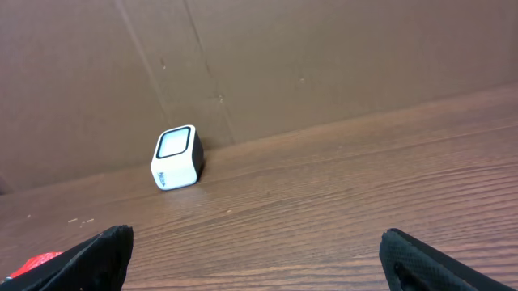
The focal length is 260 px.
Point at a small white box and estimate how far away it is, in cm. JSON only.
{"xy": [176, 162], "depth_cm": 52.2}
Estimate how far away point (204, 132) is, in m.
0.669
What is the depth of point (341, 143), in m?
0.521
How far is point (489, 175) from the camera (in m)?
0.342
